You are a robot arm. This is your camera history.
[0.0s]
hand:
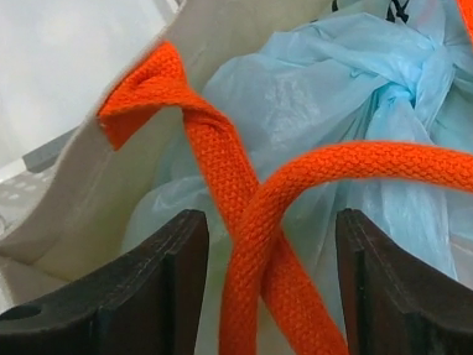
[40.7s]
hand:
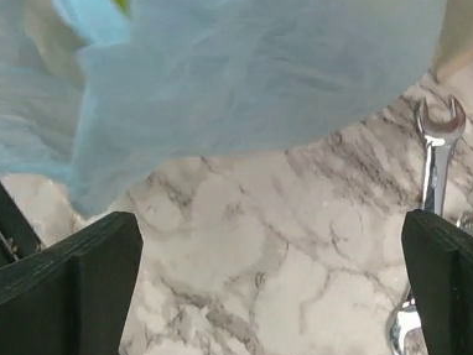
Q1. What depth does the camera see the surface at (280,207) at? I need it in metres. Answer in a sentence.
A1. The surface at (280,207) is at a depth of 0.410 meters.

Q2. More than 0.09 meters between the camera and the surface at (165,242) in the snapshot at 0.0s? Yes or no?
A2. Yes.

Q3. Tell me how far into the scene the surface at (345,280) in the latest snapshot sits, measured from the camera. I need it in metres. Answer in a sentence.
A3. The camera sees the surface at (345,280) in the latest snapshot at a depth of 0.397 meters.

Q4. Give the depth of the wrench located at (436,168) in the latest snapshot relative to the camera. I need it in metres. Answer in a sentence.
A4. Measured from the camera, the wrench located at (436,168) in the latest snapshot is 0.400 meters away.

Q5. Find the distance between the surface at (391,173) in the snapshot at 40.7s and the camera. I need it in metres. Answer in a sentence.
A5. The distance from the camera to the surface at (391,173) in the snapshot at 40.7s is 0.406 meters.

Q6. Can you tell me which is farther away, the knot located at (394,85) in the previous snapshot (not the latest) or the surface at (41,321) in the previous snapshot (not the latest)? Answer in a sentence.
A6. Seen from the camera, of the knot located at (394,85) in the previous snapshot (not the latest) and the surface at (41,321) in the previous snapshot (not the latest) the further one is the knot located at (394,85) in the previous snapshot (not the latest).

